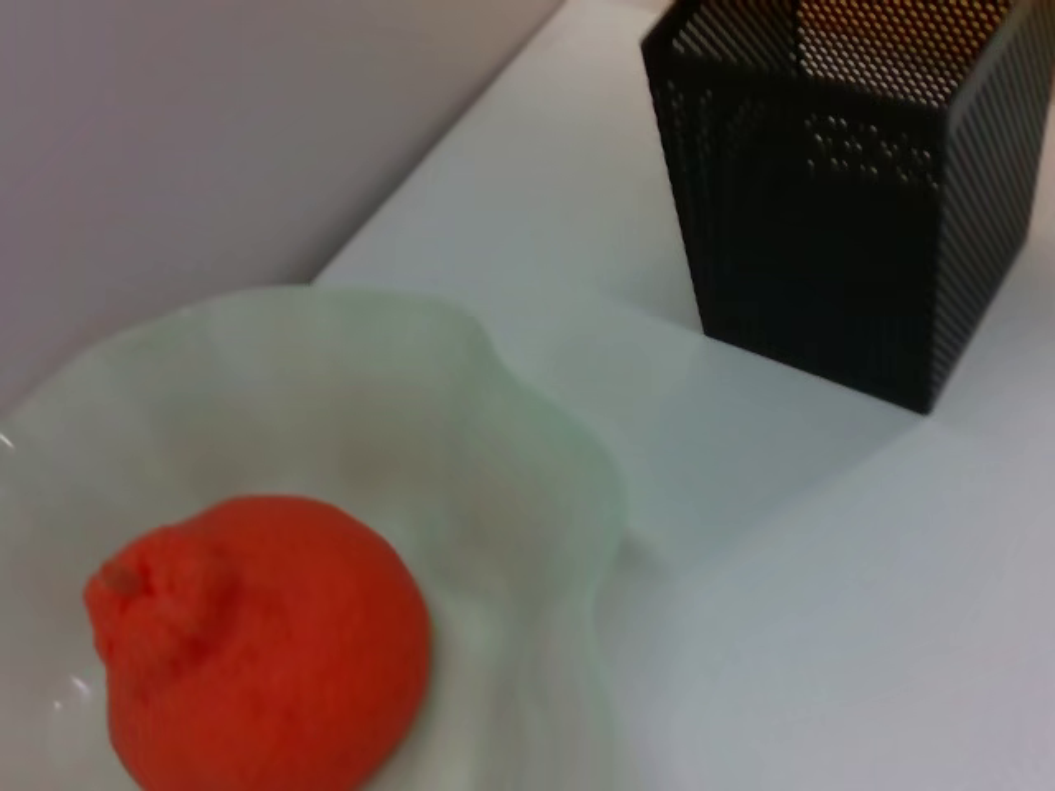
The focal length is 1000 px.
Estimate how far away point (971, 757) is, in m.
0.23
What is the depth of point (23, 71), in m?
0.27
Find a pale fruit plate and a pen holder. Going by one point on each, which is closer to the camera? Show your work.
Pale fruit plate: pixel (375, 404), depth ≈ 29.8 cm
Pen holder: pixel (851, 140), depth ≈ 21.9 cm
Comparison: 21.9 < 29.8
Closer to the camera: pen holder
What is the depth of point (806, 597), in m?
0.27
